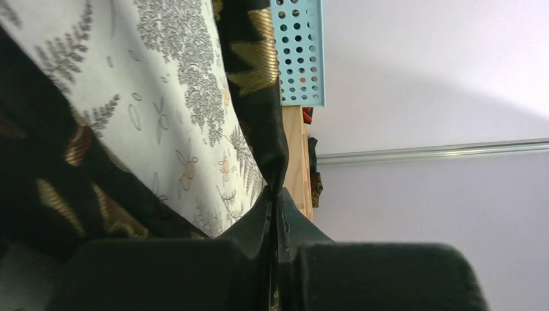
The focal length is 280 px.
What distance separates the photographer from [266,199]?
12.0 centimetres

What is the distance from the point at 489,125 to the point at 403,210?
34.9 cm

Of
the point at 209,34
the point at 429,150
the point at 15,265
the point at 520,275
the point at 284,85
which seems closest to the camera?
the point at 15,265

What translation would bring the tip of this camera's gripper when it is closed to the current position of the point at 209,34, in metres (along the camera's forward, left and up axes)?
(0.039, 0.045, 0.103)

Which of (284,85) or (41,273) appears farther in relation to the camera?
(284,85)

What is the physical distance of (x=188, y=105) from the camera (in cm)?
14.8

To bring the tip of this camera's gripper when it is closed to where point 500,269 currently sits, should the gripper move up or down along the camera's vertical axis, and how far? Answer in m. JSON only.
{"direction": "down", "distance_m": 0.244}

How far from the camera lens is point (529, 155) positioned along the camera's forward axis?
2.691 feet

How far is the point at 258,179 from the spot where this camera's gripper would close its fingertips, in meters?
0.171

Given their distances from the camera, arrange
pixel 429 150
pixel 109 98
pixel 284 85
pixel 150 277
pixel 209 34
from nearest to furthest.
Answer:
1. pixel 150 277
2. pixel 109 98
3. pixel 209 34
4. pixel 284 85
5. pixel 429 150

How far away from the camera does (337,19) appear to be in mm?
585

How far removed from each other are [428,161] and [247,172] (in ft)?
2.553

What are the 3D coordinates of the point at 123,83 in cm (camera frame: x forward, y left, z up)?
(9.8, 5.4, 2.6)

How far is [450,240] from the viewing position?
71.3cm

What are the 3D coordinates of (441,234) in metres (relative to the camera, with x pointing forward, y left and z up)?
(0.725, -0.428, -0.197)

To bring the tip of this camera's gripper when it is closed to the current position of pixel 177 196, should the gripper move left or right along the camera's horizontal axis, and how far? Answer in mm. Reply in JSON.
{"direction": "left", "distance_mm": 46}

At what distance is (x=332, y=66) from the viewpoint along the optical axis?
0.671 m

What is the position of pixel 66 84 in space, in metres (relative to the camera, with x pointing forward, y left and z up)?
(0.074, 0.057, 0.020)

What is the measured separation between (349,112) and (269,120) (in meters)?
0.717

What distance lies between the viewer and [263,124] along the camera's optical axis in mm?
102

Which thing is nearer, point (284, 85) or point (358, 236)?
point (284, 85)

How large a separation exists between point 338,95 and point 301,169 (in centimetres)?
39.3

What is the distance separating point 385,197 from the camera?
81.6cm

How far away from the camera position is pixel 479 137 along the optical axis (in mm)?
827

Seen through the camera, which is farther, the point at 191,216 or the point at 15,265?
the point at 191,216

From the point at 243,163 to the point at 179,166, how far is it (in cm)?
12.3

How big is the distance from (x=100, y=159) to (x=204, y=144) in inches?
3.60
